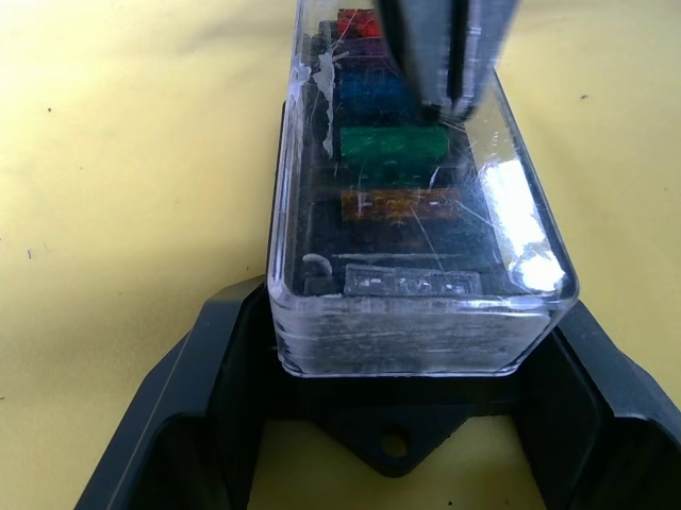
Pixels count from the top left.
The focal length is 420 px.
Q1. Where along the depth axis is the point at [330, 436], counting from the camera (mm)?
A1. about 82 mm

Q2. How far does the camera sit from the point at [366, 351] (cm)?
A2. about 6.6 cm

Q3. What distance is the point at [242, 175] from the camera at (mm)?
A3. about 127 mm

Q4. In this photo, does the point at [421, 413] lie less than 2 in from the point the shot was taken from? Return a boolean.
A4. false

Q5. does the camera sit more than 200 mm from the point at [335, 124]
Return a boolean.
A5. false

